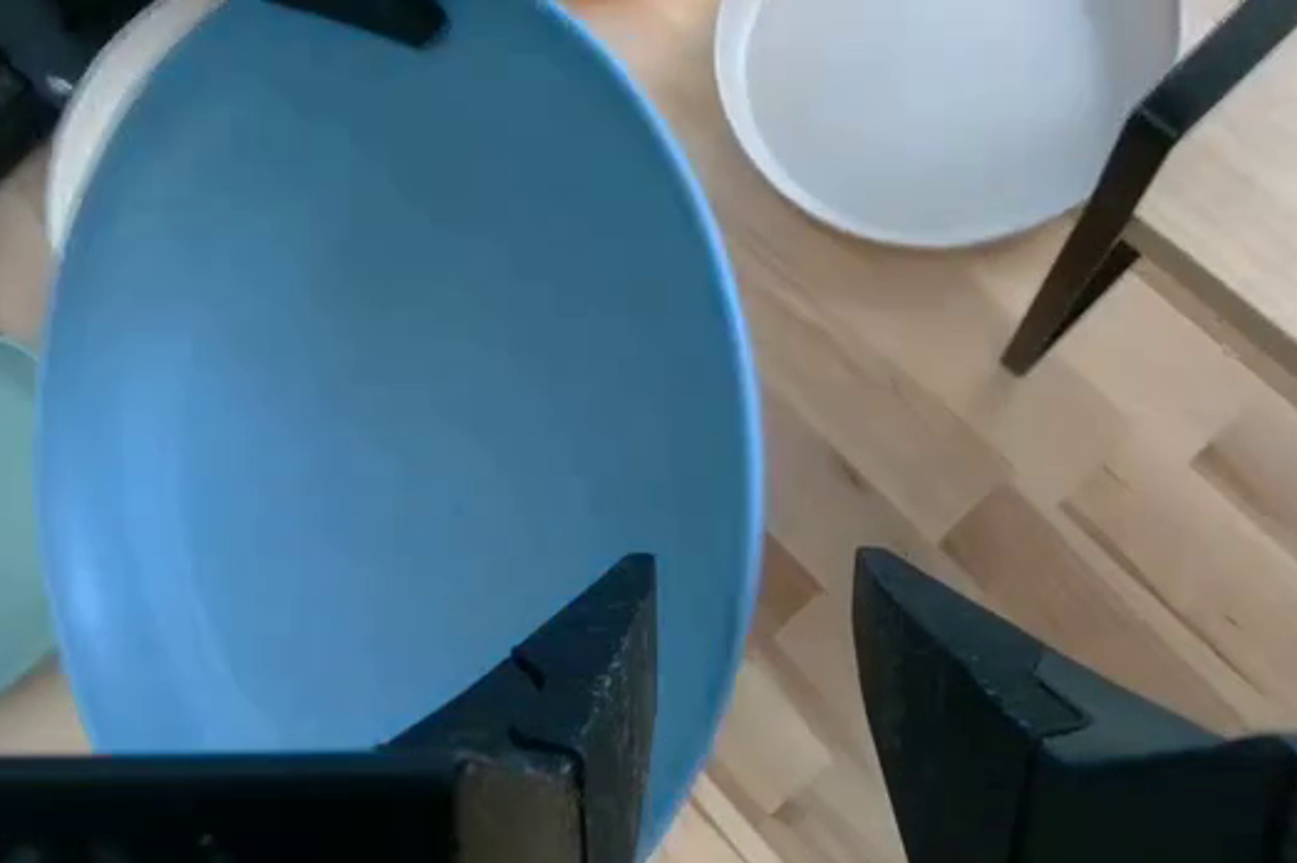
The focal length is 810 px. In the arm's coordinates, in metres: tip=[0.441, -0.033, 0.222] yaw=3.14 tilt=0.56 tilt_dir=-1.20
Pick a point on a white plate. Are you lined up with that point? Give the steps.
White plate: pixel (928, 112)
Where the gripper would land: (764, 584)
Offset right in the image ≈ 0.047 m
Offset up in the image ≈ 0.199 m
Image right, in the arm's axes = (cos(yaw), sin(yaw)) = (cos(3.14), sin(3.14)) = (-1.000, 0.002)
Image up, in the arm's axes = (-sin(yaw), cos(yaw)) = (-0.002, -1.000)
Move = offset right × image right + offset up × image up = 0.047 × (-1.000, 0.002) + 0.199 × (-0.002, -1.000) = (-0.047, -0.199) m
Target = tip + move = (0.441, -0.033) + (-0.047, -0.199) = (0.394, -0.232) m
Length of the move = √((-0.047)² + (-0.199)²) = 0.204 m
Lined up (within 0.02 m)? 0.204 ≥ 0.02, so no
